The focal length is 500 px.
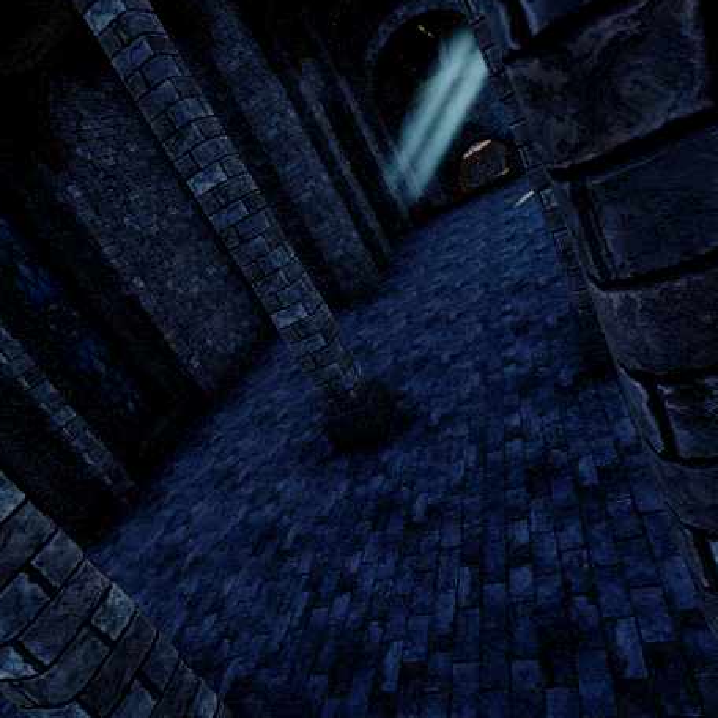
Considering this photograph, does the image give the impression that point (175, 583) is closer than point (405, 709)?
No

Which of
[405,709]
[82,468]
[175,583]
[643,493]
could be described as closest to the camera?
[405,709]

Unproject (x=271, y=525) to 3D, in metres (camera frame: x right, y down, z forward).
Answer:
(-0.99, 1.88, 5.67)

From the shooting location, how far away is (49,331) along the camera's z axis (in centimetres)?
814

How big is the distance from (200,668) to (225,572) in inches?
43.7

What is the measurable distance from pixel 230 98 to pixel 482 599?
448 inches

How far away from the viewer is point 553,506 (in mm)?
3941

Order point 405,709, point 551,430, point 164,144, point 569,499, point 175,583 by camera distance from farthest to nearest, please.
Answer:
point 175,583 > point 164,144 > point 551,430 > point 569,499 > point 405,709

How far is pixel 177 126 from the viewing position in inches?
194

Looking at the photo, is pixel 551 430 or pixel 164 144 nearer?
pixel 551 430

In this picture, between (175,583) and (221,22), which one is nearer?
(175,583)

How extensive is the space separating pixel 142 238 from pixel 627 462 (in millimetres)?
9978

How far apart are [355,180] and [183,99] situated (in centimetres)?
931

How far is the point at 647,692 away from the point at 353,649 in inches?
75.8

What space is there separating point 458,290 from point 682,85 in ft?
29.3

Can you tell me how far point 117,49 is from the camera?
4723mm

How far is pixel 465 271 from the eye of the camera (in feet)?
33.8

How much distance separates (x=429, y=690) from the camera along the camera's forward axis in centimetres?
314

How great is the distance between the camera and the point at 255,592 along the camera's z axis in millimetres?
4775

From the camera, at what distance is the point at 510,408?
5.36 meters

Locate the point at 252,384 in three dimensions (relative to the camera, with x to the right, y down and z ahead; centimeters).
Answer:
(-229, 56, 1077)

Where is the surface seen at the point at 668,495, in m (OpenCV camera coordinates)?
(0.69, 0.31, 1.13)

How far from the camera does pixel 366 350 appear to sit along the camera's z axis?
9.15 meters
